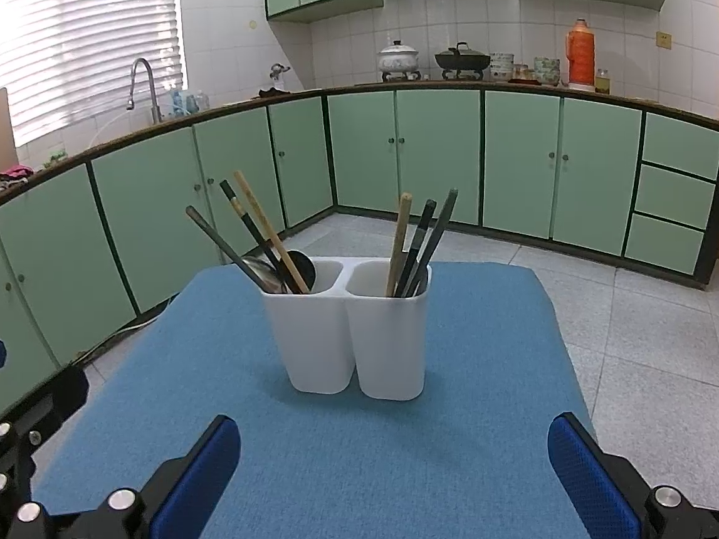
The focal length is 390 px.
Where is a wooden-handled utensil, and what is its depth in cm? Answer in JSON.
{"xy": [392, 274], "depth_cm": 29.4}
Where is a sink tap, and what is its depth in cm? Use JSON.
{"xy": [155, 110], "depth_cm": 147.7}
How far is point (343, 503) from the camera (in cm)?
28.3
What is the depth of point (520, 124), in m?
1.511
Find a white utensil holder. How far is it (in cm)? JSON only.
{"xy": [388, 328], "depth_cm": 32.7}
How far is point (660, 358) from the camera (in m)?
1.090
